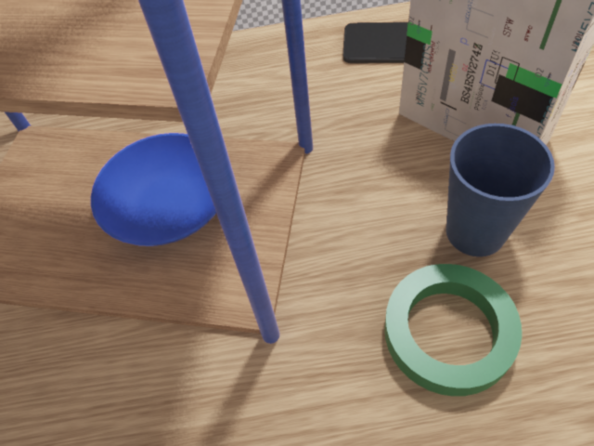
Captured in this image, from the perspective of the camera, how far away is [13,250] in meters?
0.55

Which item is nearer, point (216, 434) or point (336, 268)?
point (216, 434)

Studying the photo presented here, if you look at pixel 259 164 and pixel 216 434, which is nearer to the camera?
pixel 216 434

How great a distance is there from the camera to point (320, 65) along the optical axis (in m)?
0.68

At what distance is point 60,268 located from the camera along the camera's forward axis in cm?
53.6

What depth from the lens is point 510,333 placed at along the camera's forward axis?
1.466 ft

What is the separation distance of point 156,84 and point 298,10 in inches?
9.14

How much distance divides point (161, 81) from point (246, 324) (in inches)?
10.86

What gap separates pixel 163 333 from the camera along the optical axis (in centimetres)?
49.9

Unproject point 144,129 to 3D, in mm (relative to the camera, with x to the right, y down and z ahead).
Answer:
(-185, -113, 647)

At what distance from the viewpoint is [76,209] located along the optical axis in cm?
57.6

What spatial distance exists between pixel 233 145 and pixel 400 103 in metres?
0.20

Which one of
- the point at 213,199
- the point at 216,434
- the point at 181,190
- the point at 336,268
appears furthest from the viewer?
the point at 181,190

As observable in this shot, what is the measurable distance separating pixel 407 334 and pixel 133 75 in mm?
306

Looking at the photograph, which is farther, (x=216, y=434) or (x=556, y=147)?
(x=556, y=147)

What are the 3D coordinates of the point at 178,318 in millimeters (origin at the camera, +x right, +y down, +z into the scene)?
(-110, 88, 495)

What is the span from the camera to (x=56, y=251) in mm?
548

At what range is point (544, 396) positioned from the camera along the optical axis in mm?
440

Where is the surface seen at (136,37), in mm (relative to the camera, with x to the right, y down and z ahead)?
(-85, -99, 285)

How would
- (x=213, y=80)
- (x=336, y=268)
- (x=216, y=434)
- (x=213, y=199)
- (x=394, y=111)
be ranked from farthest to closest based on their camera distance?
(x=394, y=111) → (x=336, y=268) → (x=216, y=434) → (x=213, y=199) → (x=213, y=80)

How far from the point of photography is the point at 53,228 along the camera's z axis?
22.23 inches

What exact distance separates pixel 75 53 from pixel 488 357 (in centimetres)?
37.3

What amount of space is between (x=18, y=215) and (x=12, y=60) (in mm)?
341
